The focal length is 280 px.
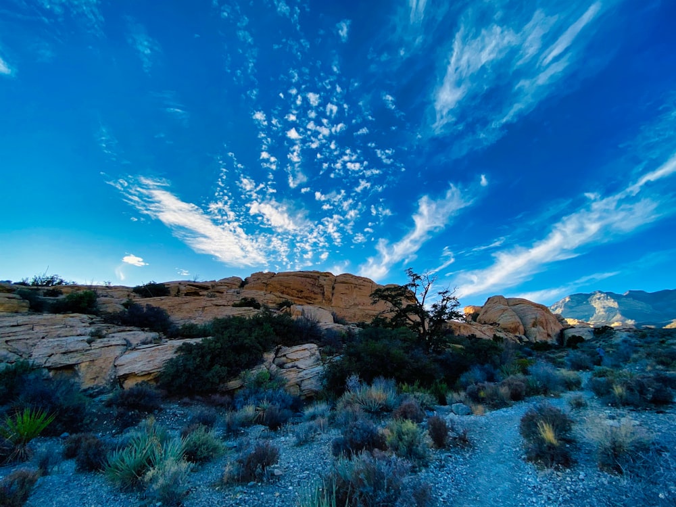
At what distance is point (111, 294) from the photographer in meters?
25.3

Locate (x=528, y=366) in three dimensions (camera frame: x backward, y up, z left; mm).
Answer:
(-13820, -5626, -9489)

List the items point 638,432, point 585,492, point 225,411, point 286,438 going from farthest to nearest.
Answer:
point 225,411 > point 286,438 > point 638,432 > point 585,492

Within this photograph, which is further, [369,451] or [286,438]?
[286,438]

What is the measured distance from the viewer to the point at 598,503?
11.2 ft

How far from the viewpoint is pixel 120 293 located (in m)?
26.5

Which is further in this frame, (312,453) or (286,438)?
(286,438)

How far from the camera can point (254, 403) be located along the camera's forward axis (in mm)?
8688

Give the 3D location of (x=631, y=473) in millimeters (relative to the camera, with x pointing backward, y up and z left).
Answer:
(-3639, -2879, -3834)

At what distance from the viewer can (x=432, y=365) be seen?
1246 cm

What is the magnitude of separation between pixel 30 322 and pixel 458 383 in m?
19.6

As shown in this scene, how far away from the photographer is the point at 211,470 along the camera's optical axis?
493 cm

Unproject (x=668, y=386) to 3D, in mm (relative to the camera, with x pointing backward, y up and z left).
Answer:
(-6969, -3328, -8291)

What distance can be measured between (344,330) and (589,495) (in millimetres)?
16437

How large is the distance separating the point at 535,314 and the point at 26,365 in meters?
52.8

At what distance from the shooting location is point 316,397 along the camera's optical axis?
35.6 ft

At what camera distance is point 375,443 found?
524 centimetres

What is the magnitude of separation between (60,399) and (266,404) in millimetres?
5412

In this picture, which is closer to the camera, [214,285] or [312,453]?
[312,453]

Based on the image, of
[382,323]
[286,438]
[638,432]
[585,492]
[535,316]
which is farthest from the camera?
[535,316]

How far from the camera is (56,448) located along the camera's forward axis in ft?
19.6

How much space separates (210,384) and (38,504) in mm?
6785

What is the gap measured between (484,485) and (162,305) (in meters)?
24.6
